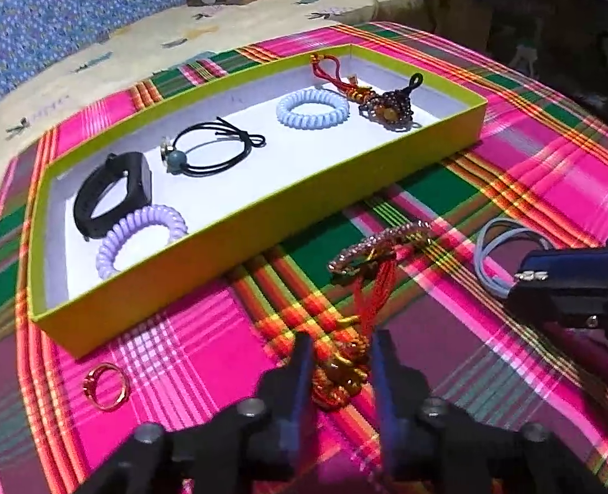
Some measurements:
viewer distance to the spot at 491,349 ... 11.7 centimeters.
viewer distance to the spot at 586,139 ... 21.7 centimeters.
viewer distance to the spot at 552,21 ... 53.5 centimeters.
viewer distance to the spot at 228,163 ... 20.3 centimeters.
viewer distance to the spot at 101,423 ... 11.0 centimeters.
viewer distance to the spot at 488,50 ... 104.4 centimeters.
